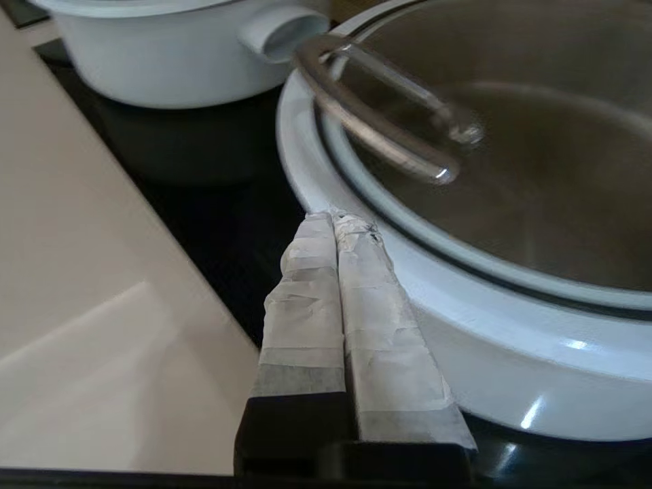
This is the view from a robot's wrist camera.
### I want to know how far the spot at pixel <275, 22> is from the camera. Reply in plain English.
The camera sees the spot at pixel <275, 22> at a depth of 0.388 m.

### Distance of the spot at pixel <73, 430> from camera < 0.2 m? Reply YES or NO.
NO

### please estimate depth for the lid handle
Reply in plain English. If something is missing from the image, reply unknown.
The distance from the camera to the lid handle is 0.166 m.

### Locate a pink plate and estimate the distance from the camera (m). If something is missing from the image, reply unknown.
unknown

